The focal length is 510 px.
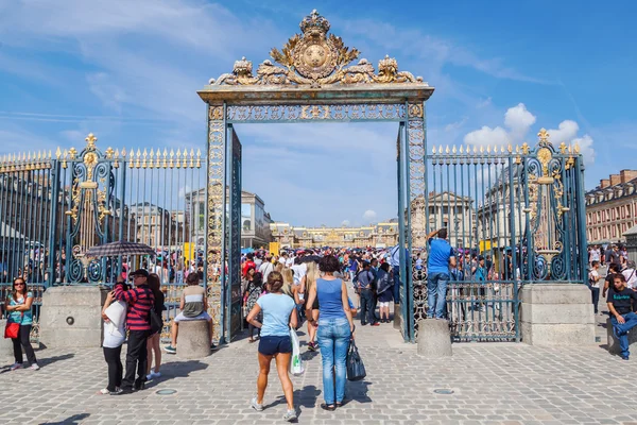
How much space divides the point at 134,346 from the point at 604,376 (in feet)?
23.2

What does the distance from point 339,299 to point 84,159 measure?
24.4 feet

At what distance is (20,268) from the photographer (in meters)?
11.4

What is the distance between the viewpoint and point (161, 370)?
8484mm

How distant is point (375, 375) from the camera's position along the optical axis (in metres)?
7.96

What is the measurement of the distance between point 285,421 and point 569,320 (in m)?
7.00

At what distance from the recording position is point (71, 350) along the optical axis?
10117 millimetres

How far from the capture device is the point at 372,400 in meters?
6.64

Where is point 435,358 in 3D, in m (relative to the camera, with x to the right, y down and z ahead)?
(2.11, 2.63, 9.12)

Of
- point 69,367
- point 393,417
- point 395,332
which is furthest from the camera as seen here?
point 395,332

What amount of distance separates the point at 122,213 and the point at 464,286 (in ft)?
23.6

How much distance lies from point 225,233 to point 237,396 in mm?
4821

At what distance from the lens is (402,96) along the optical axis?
428 inches

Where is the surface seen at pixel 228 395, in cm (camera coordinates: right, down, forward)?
(-122, 248, 688)

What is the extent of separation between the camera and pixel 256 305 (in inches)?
243

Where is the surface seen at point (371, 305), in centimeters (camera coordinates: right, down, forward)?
(146, 258, 1408)

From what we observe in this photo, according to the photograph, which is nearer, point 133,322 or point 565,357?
point 133,322

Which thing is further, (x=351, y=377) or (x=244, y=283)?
(x=244, y=283)

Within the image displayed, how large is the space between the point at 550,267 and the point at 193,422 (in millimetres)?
8001

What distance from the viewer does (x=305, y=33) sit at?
10.9 m

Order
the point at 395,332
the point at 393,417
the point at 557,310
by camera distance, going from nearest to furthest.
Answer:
the point at 393,417, the point at 557,310, the point at 395,332

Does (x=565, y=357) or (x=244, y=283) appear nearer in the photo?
(x=565, y=357)

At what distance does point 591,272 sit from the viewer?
15.1 m
